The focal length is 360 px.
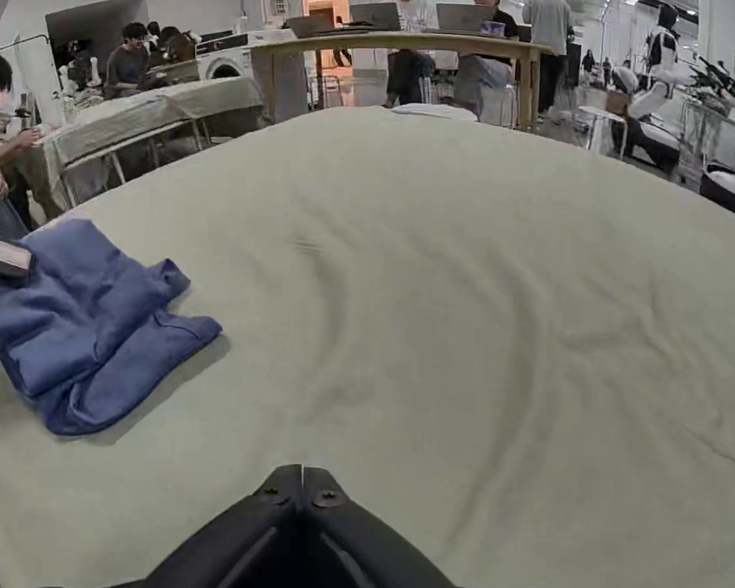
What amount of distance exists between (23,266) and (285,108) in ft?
8.27

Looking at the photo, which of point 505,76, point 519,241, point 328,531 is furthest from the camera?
point 505,76

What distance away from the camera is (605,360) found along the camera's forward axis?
0.26m

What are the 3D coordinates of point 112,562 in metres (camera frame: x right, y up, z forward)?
(-0.129, -0.144, 0.123)

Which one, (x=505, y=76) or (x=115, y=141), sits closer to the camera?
(x=115, y=141)

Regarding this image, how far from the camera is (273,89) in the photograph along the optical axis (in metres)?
2.08

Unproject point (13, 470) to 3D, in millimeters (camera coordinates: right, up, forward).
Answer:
(-238, -122, 145)

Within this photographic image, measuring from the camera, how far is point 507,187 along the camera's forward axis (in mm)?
529

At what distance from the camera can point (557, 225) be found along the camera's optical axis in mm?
437

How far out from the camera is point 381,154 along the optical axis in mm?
644

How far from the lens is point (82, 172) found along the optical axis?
1.07 m

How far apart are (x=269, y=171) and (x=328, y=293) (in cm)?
35.8

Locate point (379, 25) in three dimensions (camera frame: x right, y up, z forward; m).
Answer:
(0.132, 1.541, 1.748)

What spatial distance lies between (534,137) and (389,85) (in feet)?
6.01

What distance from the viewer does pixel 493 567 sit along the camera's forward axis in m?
0.14

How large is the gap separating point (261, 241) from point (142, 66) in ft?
11.49

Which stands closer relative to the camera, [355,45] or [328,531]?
[328,531]

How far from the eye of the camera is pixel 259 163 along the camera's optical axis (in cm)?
61.6

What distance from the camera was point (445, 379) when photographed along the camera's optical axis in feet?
0.80

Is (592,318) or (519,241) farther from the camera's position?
(519,241)

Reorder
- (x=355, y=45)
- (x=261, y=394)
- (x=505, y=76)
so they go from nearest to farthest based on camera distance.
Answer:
(x=261, y=394)
(x=355, y=45)
(x=505, y=76)

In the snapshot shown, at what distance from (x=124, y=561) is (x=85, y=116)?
178.3cm

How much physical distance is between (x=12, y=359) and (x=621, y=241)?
0.66 meters
